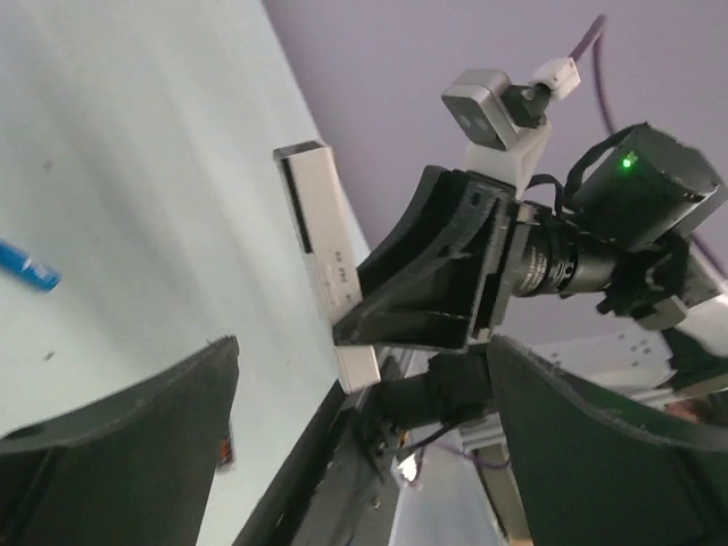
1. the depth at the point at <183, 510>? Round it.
10 cm
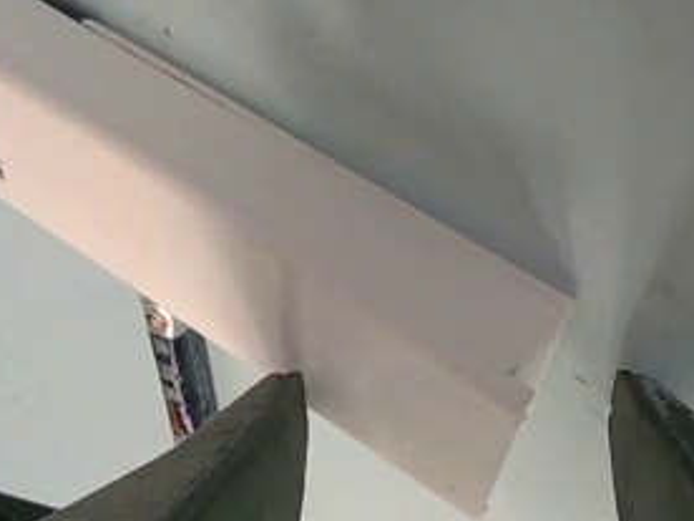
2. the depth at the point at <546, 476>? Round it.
16 cm
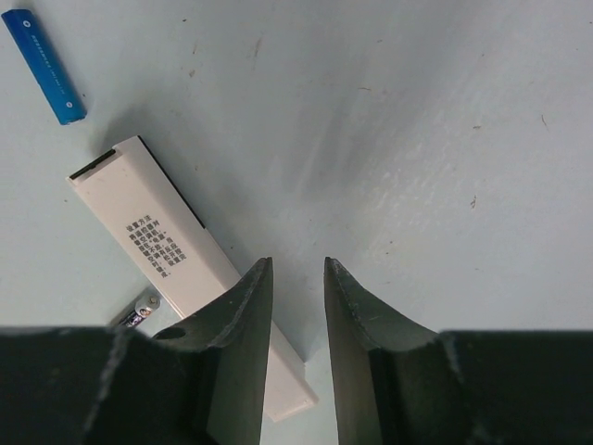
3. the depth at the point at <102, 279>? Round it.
19 cm
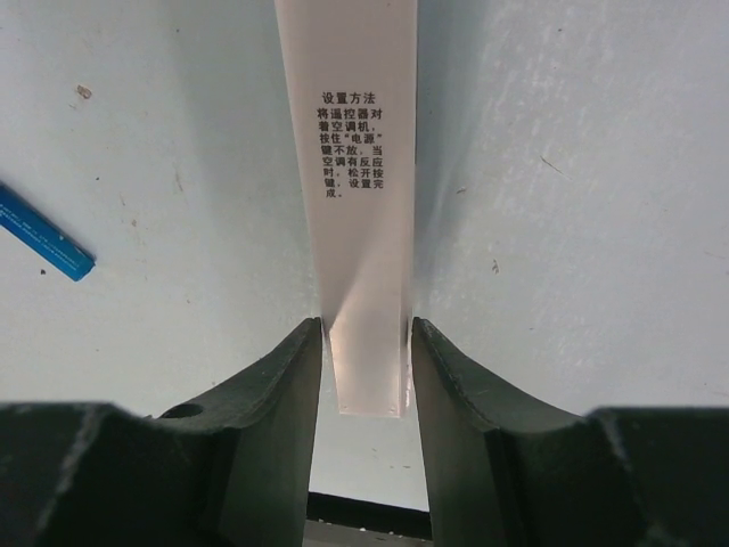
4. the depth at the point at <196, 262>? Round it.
17 cm
